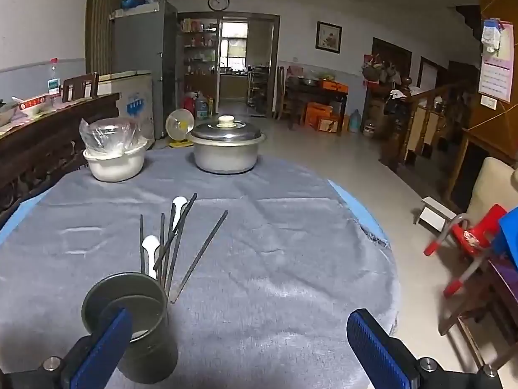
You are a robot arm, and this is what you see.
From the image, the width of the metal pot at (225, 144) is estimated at 20.0 cm.
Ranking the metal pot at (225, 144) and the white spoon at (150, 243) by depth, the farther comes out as the metal pot.
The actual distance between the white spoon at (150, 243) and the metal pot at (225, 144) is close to 32.4 cm.
